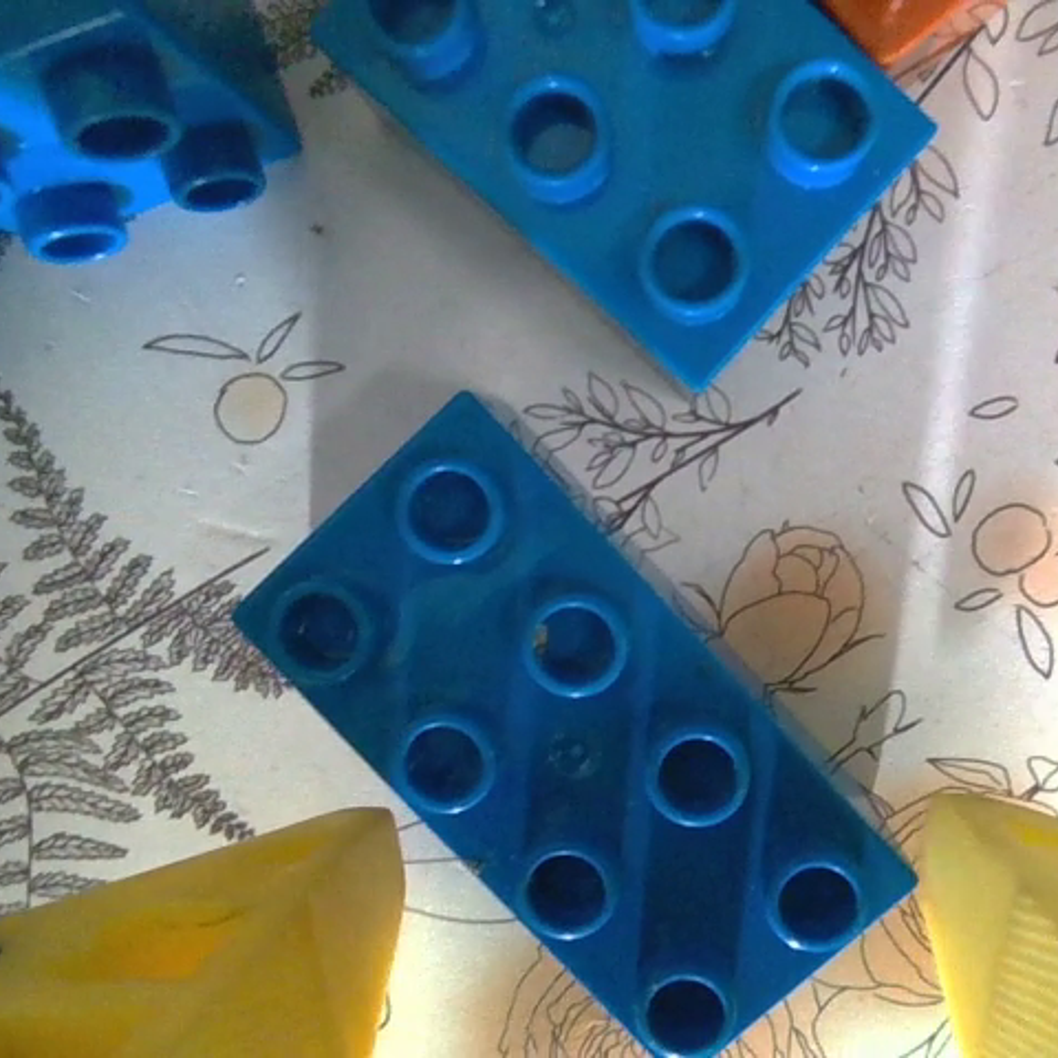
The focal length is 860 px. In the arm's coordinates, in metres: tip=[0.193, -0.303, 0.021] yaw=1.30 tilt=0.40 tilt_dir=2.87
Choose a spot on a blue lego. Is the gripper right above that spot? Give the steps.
Blue lego: pixel (457, 618)
Going straight down, the gripper lands at: (661, 844)
Error right in the picture ≈ -0.020 m
Error up in the picture ≈ 0.027 m
Picture right, in the arm's axes = (cos(yaw), sin(yaw)) = (cos(1.30), sin(1.30)) = (0.267, 0.964)
Picture up, in the arm's axes = (-sin(yaw), cos(yaw)) = (-0.964, 0.267)
Move = error right · picture right + error up · picture up = -0.020 · (0.267, 0.964) + 0.027 · (-0.964, 0.267) = (-0.031, -0.012) m
Goal = tip + move = (0.193, -0.303) + (-0.031, -0.012) = (0.162, -0.315) m
Distance to move = √((-0.031)² + (-0.012)²) = 0.033 m
Lined up (within 0.02 m)? 0.033 ≥ 0.02, so no
